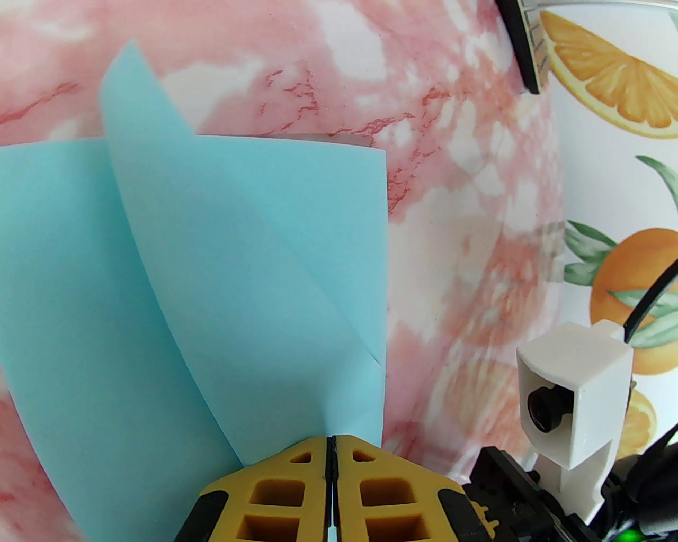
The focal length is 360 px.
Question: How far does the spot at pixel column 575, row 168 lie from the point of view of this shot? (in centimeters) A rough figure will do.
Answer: 43 cm

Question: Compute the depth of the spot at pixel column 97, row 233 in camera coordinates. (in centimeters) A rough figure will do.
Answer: 5 cm

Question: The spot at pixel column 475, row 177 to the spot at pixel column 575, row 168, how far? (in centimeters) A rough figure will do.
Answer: 43 cm

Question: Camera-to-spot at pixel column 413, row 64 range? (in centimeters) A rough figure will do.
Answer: 11 cm

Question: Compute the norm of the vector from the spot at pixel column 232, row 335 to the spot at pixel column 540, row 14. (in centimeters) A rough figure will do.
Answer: 62 cm

